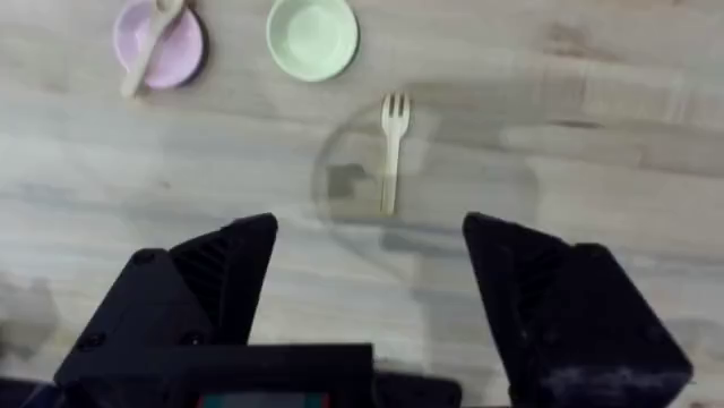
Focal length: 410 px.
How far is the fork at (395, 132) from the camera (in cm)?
37.7
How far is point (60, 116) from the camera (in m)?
0.390
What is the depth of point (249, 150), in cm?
39.1
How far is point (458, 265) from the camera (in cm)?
40.8
